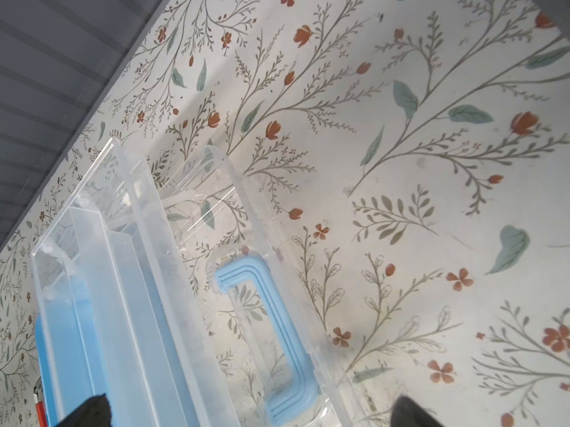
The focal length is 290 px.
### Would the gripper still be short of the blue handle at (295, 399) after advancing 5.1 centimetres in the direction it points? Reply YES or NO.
YES

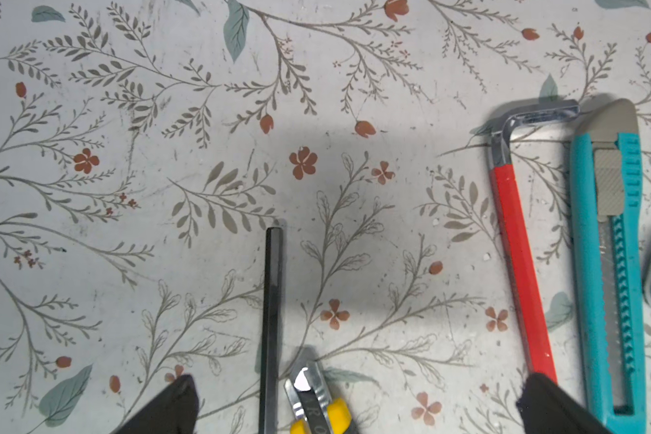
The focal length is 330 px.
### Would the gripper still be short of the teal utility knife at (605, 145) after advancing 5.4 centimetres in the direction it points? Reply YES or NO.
YES

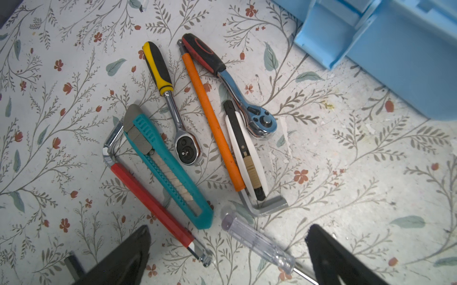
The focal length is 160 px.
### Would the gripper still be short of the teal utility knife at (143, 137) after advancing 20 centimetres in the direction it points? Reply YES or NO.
NO

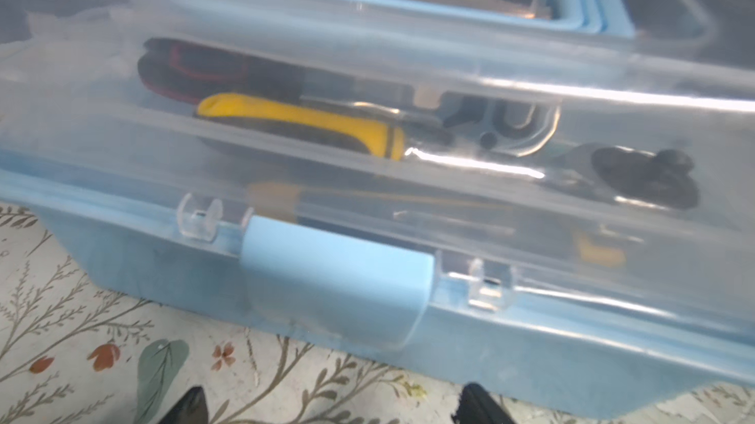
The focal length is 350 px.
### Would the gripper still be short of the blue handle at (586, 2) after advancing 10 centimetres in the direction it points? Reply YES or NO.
NO

